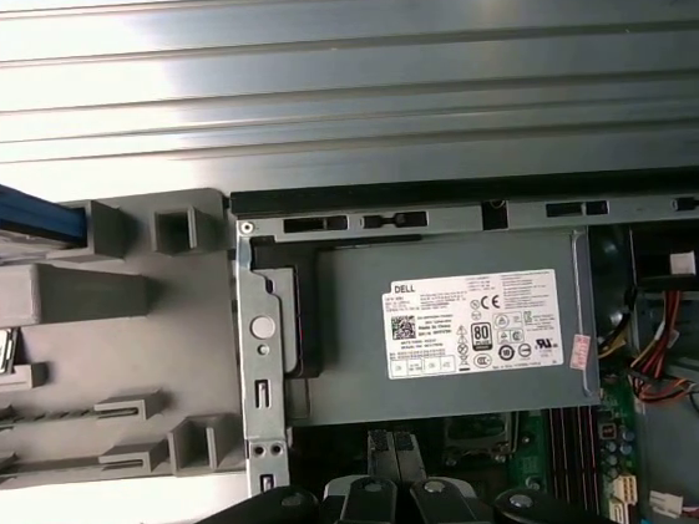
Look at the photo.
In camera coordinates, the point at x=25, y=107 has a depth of 15.2 inches.
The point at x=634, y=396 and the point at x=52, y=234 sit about 16.3 inches from each other.
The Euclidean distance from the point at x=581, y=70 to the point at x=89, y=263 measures 16.0 inches.
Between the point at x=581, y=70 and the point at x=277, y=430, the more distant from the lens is the point at x=581, y=70.
